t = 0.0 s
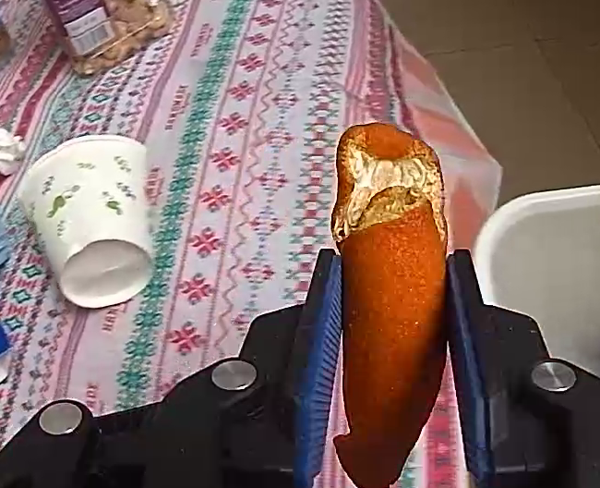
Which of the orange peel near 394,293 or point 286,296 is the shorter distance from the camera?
orange peel near 394,293

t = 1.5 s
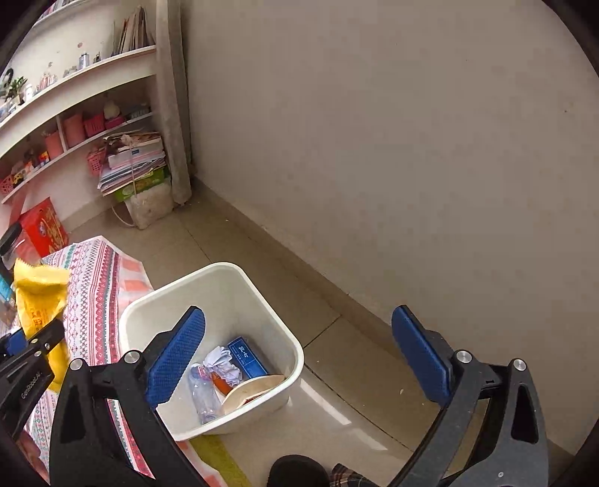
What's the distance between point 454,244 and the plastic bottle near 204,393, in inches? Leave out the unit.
19.9

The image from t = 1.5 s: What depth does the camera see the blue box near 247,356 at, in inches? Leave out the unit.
17.3

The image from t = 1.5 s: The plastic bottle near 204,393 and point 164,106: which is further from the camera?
point 164,106

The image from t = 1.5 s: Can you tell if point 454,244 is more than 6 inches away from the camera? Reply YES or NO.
YES

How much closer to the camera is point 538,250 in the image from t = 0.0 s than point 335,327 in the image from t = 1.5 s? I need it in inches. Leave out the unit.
9.3

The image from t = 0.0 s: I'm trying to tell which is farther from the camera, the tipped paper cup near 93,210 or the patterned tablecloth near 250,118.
patterned tablecloth

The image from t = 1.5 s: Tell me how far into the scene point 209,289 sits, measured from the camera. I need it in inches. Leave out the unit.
14.4

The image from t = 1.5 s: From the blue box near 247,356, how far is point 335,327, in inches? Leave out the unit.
9.1

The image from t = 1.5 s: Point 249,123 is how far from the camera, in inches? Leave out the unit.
21.0

